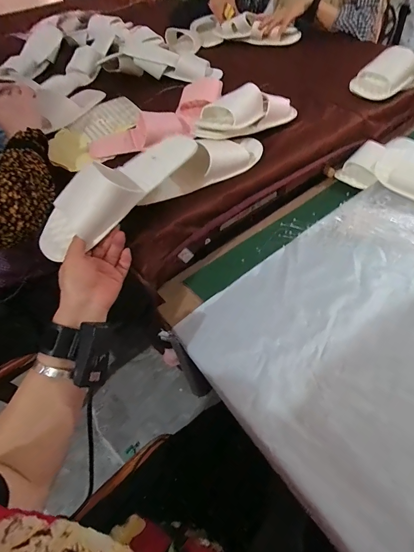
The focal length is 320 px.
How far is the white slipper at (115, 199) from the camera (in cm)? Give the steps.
Opposite edges: (50, 260), (184, 136)
True size parallel to the image plane ≈ 26.3 cm
Size in pixels = sqrt((184 - 50)^2 + (260 - 136)^2) = 183 px
Distance from the camera = focal length * true size / size in pixels = 320 * 26.3 / 183 = 46.0 cm
